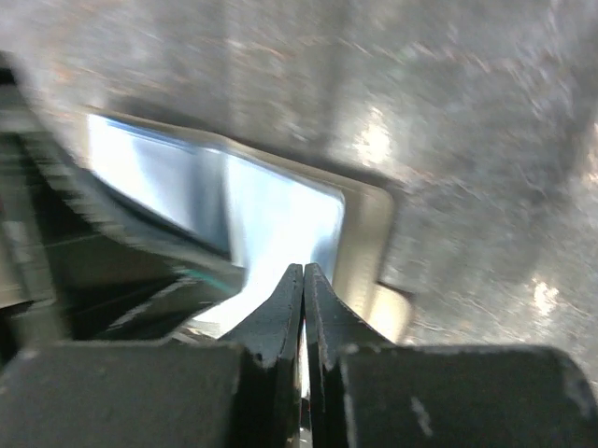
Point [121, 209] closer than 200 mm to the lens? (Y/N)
Y
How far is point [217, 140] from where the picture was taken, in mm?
176
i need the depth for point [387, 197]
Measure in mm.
146
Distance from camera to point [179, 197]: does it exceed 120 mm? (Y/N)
Y
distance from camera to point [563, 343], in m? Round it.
0.13
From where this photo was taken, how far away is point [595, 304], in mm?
123
